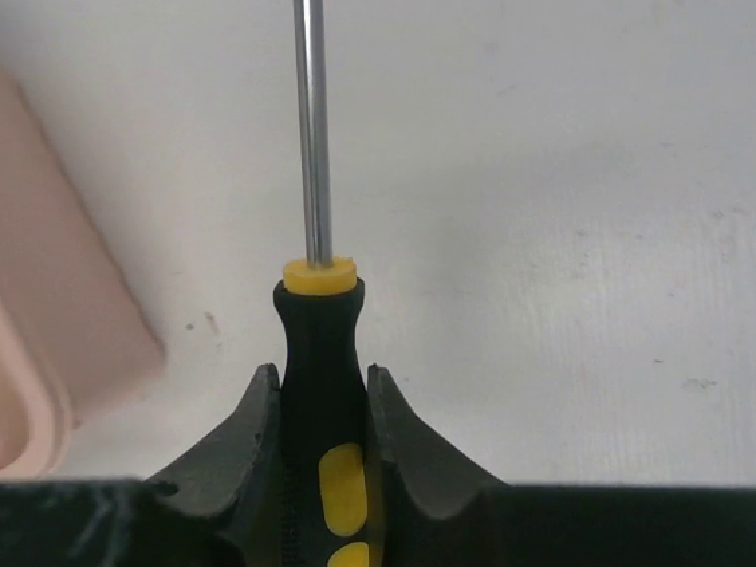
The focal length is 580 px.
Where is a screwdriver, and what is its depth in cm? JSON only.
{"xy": [319, 291], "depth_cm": 12.4}
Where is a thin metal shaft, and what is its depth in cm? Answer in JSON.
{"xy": [315, 248], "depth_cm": 13.1}
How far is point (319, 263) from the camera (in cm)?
12.9
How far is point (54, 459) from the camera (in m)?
0.256
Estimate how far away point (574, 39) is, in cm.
32.1
